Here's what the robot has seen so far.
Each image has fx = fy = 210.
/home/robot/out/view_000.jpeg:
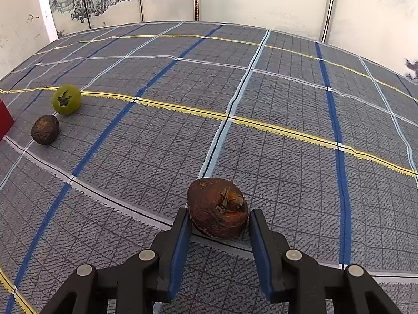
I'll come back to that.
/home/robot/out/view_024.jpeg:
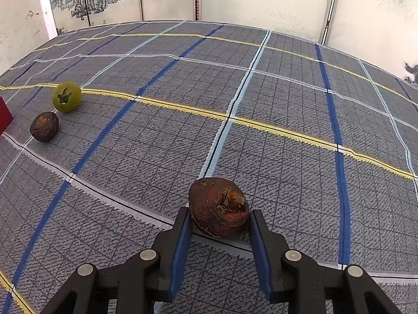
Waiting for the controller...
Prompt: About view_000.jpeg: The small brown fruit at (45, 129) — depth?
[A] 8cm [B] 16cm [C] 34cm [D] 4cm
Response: B

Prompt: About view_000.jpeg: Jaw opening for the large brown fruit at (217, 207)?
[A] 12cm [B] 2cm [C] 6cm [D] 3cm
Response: D

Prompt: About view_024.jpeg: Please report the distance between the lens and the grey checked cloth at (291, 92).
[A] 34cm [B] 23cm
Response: B

